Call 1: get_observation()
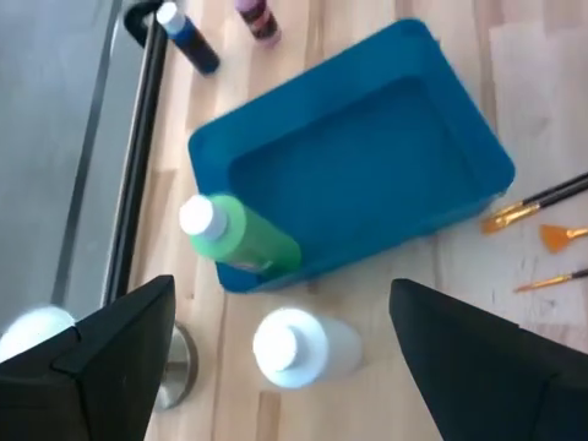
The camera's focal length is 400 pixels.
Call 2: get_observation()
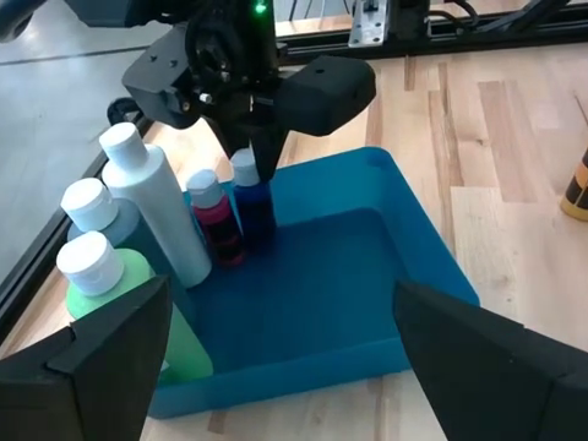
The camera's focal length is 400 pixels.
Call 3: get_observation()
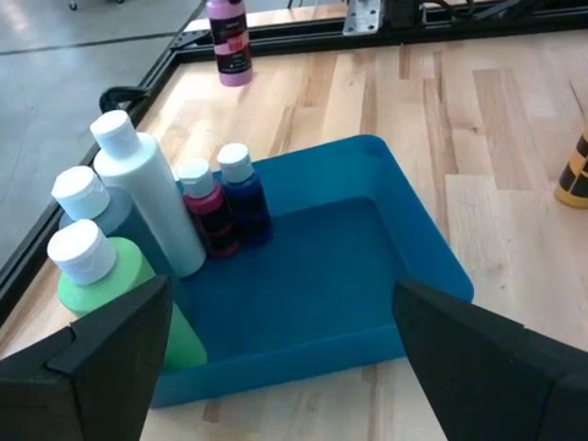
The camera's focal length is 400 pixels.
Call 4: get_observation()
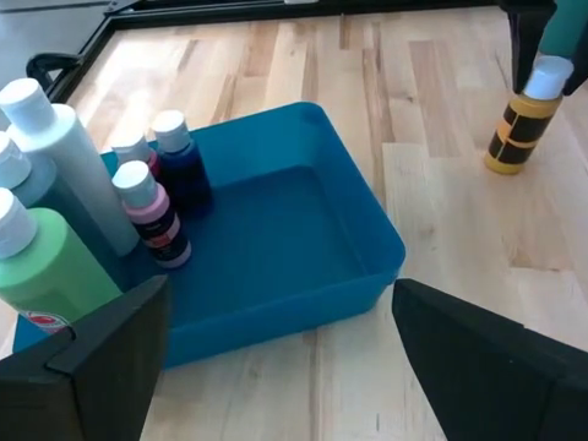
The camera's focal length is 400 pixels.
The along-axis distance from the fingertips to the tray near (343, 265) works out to 19.5 cm.
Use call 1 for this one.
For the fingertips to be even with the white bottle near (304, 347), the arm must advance 10.3 cm.
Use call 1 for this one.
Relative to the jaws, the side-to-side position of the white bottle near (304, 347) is 2.4 cm right.
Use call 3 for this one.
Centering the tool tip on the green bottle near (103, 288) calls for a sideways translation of 8.5 cm left.
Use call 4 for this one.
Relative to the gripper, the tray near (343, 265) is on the right.
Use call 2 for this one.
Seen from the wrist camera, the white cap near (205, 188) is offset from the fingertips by 4.4 cm left.
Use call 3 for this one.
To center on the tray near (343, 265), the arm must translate right.
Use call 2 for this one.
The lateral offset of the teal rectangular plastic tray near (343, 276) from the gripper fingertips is 7.4 cm right.
